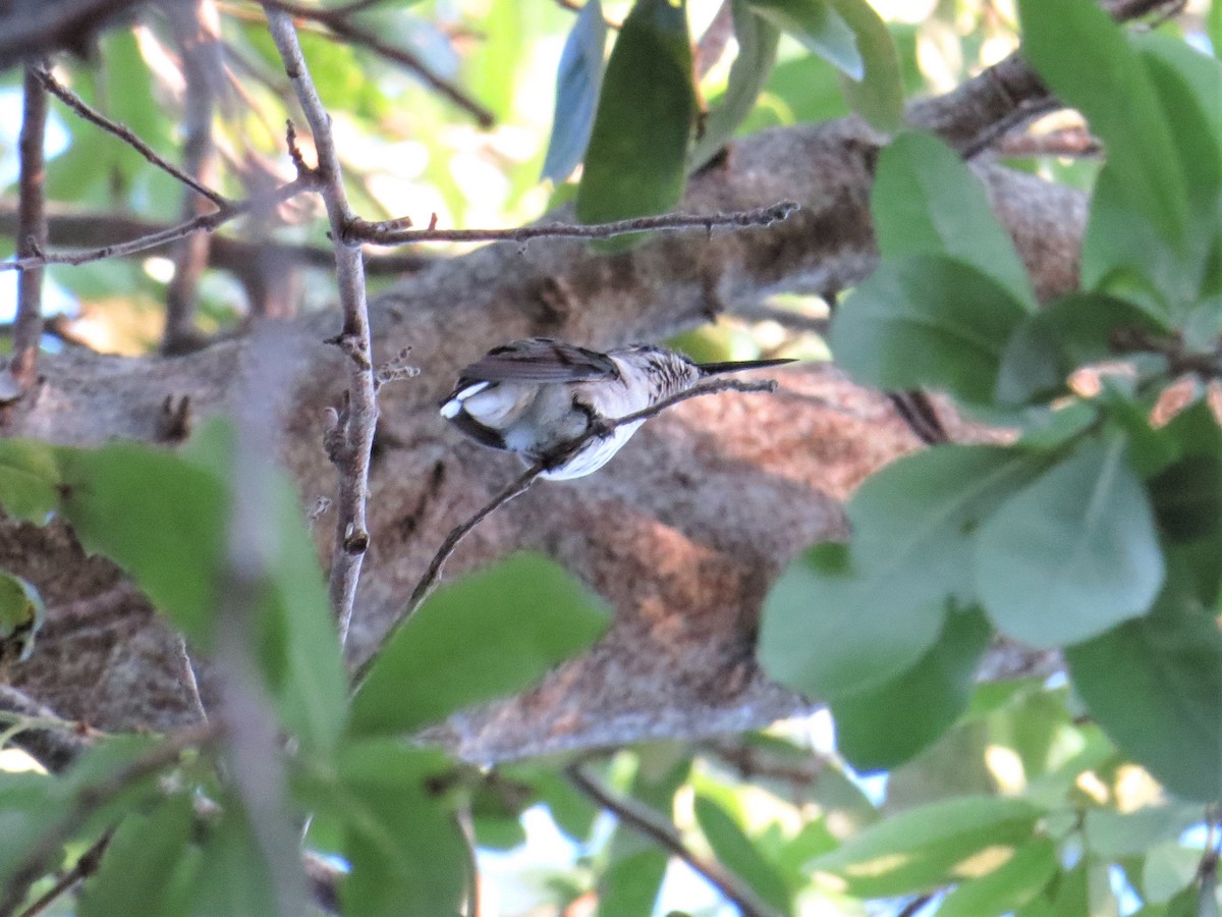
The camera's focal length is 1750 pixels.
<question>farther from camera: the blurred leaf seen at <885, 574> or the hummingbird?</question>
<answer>The hummingbird.</answer>
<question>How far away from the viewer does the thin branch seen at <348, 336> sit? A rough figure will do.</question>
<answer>Approx. 300 mm.</answer>
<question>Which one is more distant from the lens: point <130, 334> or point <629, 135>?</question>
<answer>Point <130, 334>.</answer>
